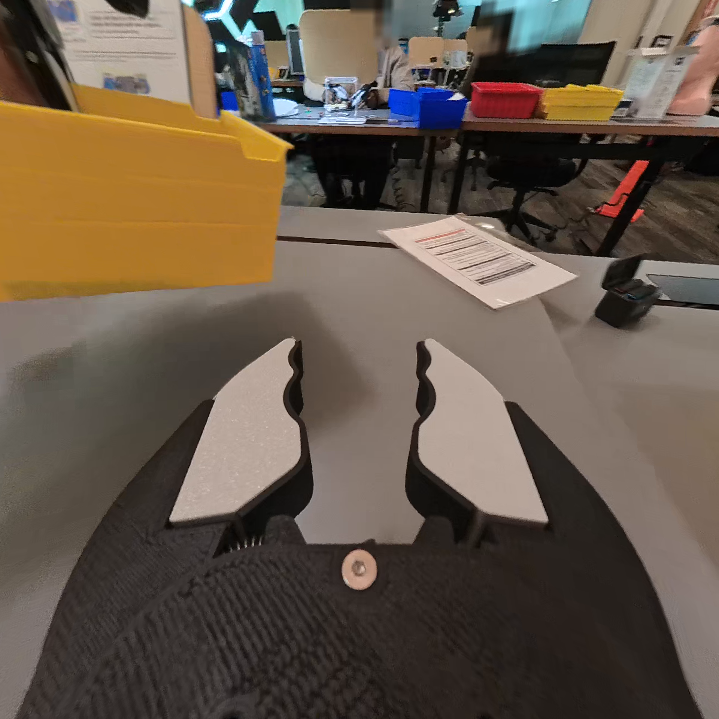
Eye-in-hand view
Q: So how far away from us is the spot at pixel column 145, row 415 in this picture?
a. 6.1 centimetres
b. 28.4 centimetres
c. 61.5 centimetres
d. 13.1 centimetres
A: b
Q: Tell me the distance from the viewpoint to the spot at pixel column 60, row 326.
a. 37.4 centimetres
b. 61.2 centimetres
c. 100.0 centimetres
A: a
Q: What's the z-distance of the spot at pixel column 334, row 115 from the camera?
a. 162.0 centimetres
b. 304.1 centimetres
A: a
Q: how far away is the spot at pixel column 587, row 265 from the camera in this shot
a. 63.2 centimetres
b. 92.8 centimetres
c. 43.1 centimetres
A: a
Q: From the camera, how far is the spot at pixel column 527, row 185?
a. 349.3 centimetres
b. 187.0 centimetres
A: b
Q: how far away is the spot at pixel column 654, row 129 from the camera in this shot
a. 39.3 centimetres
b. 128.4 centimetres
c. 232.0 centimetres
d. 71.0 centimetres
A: b
